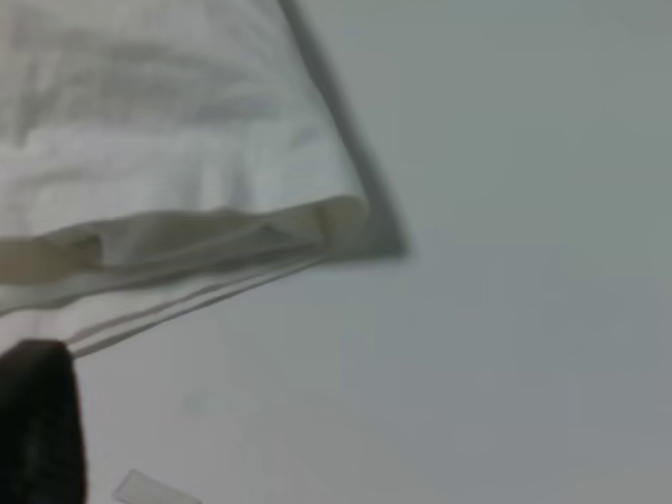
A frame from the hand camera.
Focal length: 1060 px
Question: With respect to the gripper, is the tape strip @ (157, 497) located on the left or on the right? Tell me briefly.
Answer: That's left.

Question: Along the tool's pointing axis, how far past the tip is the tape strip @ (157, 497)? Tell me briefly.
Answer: 6.8 in from the fingertips.

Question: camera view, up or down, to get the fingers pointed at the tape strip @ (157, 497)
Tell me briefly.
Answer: Down, in its own frame.

